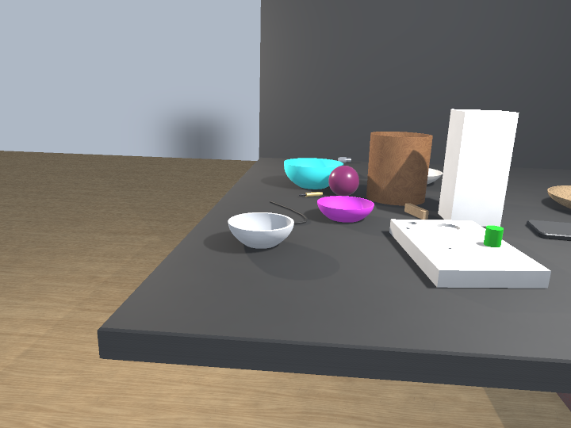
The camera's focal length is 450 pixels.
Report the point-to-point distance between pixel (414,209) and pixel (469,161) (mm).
117
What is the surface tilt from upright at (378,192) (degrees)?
1
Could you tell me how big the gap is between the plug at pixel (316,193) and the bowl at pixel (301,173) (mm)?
33
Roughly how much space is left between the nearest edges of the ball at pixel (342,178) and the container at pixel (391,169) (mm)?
15
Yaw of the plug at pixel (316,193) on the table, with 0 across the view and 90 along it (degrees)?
22
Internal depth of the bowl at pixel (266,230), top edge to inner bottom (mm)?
22
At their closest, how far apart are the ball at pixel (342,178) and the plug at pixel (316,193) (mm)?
17
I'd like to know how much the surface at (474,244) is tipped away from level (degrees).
0
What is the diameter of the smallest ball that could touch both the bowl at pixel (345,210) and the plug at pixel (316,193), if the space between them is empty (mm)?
101
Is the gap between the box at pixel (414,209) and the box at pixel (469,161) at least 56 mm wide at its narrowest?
No
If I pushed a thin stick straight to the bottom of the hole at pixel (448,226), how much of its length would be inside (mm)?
4
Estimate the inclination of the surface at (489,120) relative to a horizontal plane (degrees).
90
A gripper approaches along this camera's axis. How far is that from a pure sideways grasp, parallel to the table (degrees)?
16
